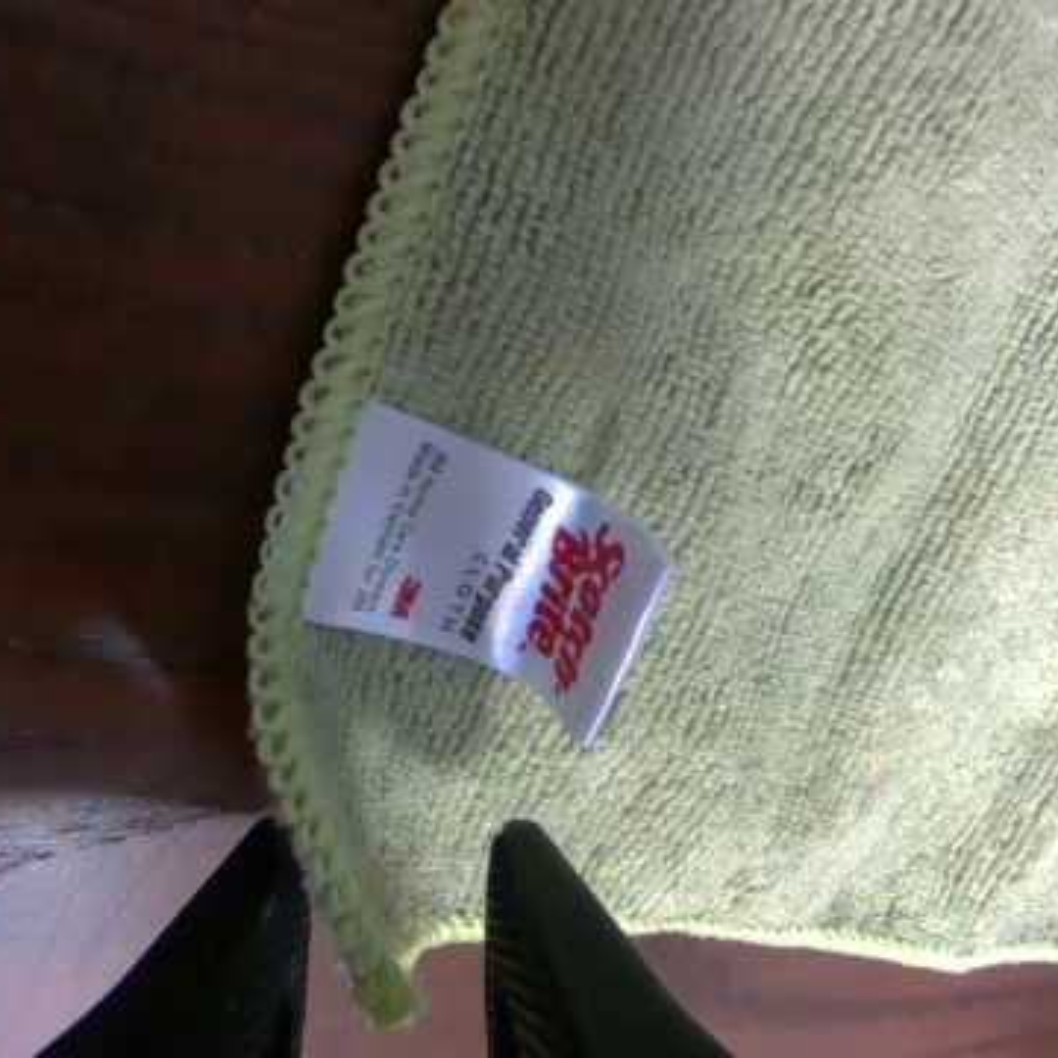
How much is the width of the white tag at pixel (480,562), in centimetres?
2.1 cm
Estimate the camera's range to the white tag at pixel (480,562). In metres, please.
0.099 m
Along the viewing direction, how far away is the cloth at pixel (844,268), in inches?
4.1 in
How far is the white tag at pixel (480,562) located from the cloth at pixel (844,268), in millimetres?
52 mm
